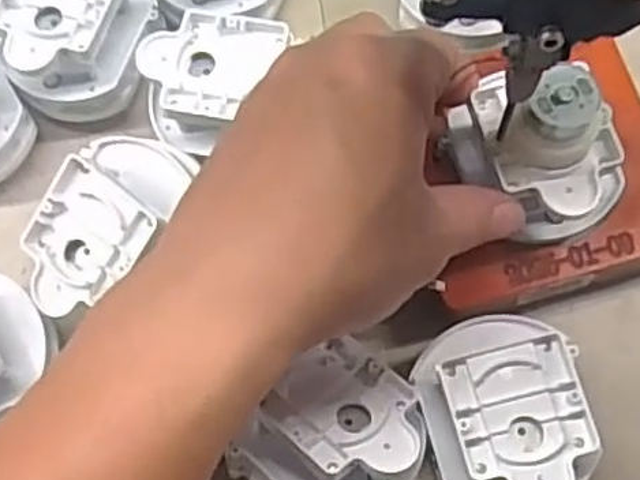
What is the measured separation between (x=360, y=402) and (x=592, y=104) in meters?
0.124

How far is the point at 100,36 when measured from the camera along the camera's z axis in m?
0.347

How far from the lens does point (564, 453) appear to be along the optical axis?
28.2 cm

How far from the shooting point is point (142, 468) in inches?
7.94

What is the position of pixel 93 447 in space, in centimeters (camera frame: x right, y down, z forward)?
(-5.4, 4.9, 20.2)

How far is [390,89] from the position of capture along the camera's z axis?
24.3cm

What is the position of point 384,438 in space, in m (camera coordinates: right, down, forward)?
(0.021, 0.065, 0.282)

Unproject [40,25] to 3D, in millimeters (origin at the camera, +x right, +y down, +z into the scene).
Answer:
(-112, -85, 350)

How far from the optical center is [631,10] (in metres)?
0.233

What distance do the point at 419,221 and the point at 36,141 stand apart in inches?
7.90

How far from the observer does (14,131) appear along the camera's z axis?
0.359m

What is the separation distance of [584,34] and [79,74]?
217mm

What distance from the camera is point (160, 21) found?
0.372 meters

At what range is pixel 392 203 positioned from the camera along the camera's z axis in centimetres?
23.7

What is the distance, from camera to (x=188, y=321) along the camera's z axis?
0.708 ft

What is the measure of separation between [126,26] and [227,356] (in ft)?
0.670

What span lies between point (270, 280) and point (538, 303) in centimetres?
15.6
